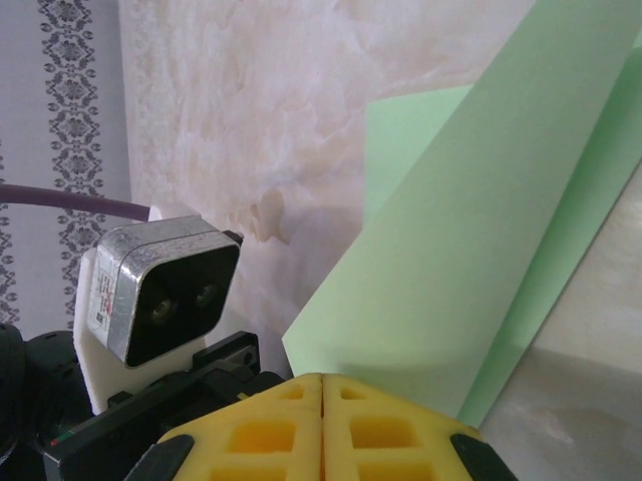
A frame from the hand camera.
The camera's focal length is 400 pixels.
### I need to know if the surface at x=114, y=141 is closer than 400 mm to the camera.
No.

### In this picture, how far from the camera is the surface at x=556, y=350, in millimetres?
84 mm.

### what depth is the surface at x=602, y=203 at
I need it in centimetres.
7.4 cm.

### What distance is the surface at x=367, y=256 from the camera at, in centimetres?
8.4 cm.

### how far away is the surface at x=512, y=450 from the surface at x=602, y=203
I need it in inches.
2.4 in.

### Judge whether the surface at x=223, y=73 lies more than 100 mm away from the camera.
Yes.

